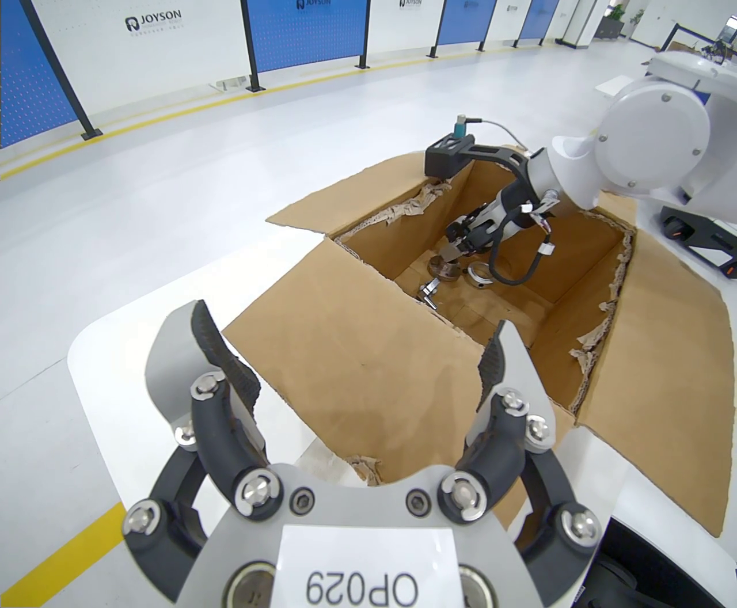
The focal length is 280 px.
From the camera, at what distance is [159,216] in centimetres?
143.4

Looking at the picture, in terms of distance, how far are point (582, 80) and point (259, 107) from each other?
463.0 centimetres

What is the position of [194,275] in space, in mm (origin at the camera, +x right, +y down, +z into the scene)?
(-243, -53, 405)

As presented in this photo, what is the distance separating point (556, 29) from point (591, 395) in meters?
7.428

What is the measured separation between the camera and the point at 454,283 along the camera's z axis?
0.450m

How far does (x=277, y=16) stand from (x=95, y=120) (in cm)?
174.7

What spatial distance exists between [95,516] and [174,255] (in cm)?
104.2

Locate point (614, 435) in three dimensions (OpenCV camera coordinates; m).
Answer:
(0.160, 0.077, 0.161)

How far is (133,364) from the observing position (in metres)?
0.324

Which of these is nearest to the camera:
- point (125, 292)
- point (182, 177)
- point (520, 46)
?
point (125, 292)

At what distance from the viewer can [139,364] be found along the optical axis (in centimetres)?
32.4

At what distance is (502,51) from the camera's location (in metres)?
4.093

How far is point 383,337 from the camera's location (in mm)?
203

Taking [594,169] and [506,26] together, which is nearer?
[594,169]

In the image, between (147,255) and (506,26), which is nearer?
(147,255)

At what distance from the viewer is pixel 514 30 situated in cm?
397.3

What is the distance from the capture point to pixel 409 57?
3420 millimetres

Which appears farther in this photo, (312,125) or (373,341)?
(312,125)

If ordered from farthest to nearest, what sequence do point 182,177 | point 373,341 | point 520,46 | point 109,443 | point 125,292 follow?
point 520,46, point 182,177, point 125,292, point 109,443, point 373,341

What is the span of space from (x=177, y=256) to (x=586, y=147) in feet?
4.947

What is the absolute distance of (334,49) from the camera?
2.780 m

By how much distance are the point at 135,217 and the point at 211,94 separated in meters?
1.750

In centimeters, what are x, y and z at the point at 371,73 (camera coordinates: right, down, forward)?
(14.9, -264.2, 295.6)
